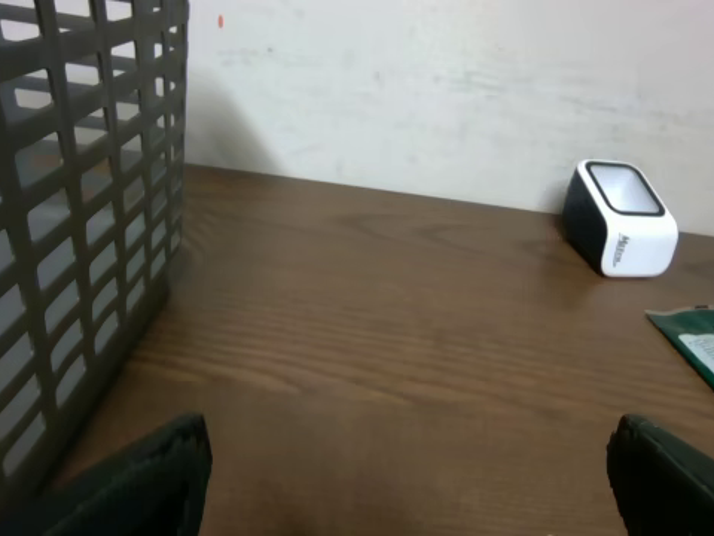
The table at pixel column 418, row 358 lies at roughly 0.356 metres from the camera.
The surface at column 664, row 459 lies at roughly 0.071 metres from the camera.
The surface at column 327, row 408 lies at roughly 0.309 metres from the camera.
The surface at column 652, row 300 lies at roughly 0.450 metres from the camera.
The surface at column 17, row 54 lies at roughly 0.167 metres from the camera.
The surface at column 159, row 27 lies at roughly 0.273 metres from the camera.
